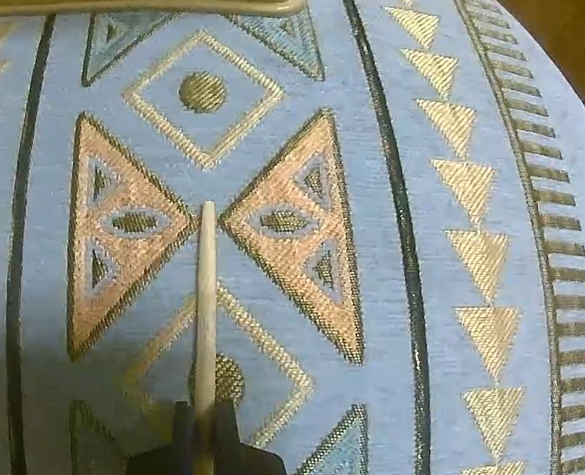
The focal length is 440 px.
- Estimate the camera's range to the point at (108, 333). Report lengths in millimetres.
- Depth: 123 mm.
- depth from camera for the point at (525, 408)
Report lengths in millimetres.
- Maybe 135 mm.
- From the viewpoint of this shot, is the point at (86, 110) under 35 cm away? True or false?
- true
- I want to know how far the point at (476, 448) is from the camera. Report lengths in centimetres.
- The depth is 12.8 cm.
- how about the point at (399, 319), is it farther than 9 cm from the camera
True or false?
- true
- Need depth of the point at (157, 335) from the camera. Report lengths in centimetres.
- 12.5 cm from the camera.
